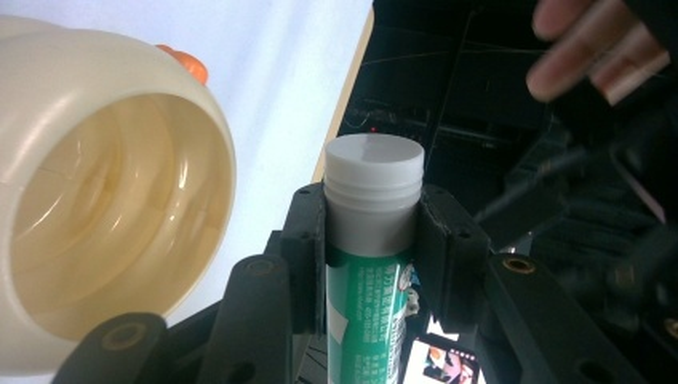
**Which sits closer to the camera, the cup seen at x=103, y=199 or the tube seen at x=371, y=240, in this frame? Answer in a sentence.**
The tube sits closer.

**Which sits further from the lens, pixel x=131, y=173 or pixel x=333, y=39? Answer in a sentence.**
I think pixel x=333, y=39.

**Estimate, in the real 3D scene, the distance from the tube seen at x=371, y=240 to pixel x=506, y=112. Tell me briefly.**
Best guess: 1.509m.

**Pixel x=506, y=112 is how far from the camera? Answer in a sentence.**
It's roughly 1.399m from the lens.

**i need the depth for pixel x=120, y=261
Tell me briefly.**
Depth: 0.147m.

